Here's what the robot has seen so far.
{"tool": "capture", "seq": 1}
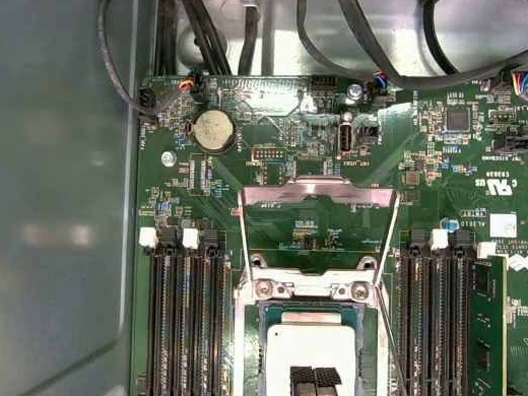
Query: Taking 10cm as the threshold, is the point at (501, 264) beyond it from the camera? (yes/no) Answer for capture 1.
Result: Yes.
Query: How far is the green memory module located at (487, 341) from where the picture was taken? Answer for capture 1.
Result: Approximately 16.9cm.
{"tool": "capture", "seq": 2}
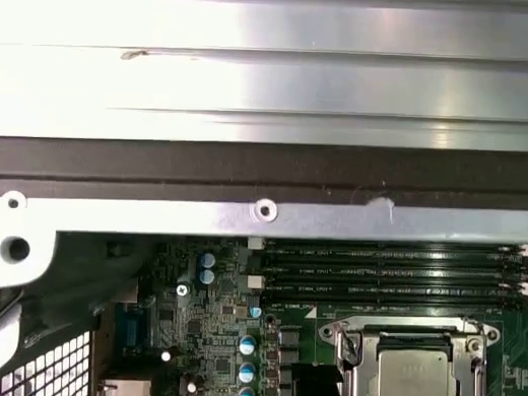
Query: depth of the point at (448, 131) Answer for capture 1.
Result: Approximately 19.9cm.
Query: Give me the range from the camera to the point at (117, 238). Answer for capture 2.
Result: Approximately 14.6cm.
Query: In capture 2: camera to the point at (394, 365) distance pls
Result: Approximately 21.1cm.
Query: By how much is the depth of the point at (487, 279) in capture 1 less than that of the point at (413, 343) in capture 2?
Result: 4.5cm.
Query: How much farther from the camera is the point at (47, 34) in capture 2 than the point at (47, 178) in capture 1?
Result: 12.4cm.
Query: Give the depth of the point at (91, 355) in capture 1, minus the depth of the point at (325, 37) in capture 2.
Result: -9.0cm.
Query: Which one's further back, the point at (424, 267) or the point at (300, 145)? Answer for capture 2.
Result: The point at (424, 267).
